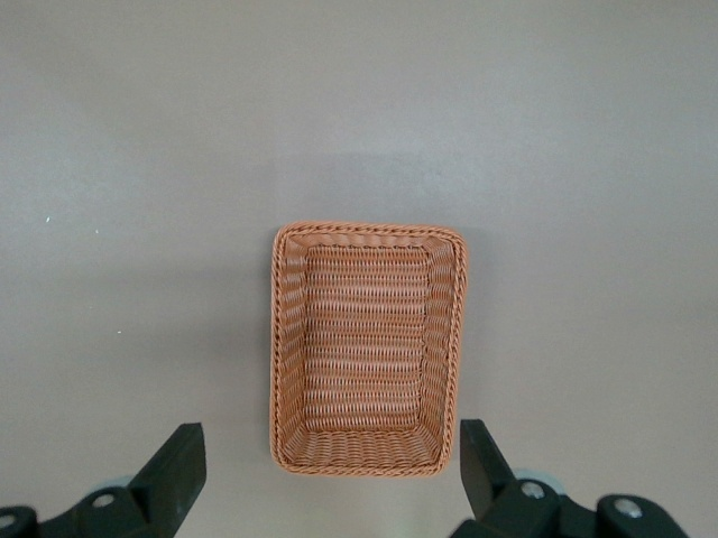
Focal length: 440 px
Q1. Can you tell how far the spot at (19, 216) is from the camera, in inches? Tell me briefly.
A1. The distance from the camera to the spot at (19, 216) is 22.9 inches.

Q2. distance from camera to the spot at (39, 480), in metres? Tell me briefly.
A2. The range from the camera to the spot at (39, 480) is 0.632 metres.

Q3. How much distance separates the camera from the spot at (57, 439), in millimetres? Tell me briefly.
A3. The depth of the spot at (57, 439) is 623 millimetres.

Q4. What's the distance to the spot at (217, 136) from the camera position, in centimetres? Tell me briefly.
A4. The depth of the spot at (217, 136) is 56.8 centimetres.

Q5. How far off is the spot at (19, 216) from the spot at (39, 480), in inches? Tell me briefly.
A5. Measured point to point, the spot at (39, 480) and the spot at (19, 216) are 15.1 inches apart.

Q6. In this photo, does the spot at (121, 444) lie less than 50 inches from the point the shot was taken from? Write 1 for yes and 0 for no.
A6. 1

